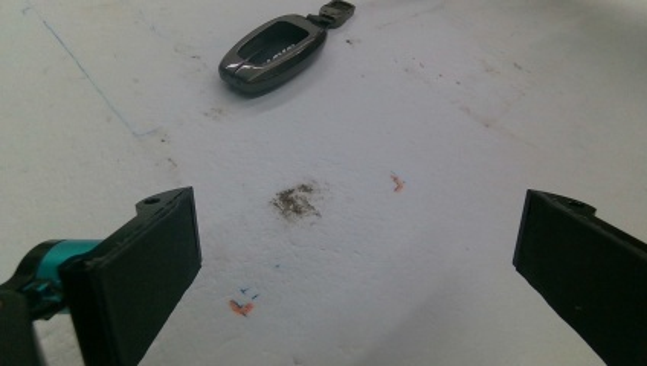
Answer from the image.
range to the spot at [327, 325]: 0.128 metres
range to the spot at [257, 217]: 0.152 metres
estimated 3D distance, the spot at [251, 48] to the spot at [414, 290]: 0.166 metres
farther from viewpoint the spot at [360, 199] vs the spot at [611, 334]: the spot at [360, 199]
the spot at [414, 290] distance from lens: 0.142 metres
range to the spot at [251, 48]: 0.203 metres
distance the spot at [360, 199] to the spot at [571, 252]: 0.098 metres
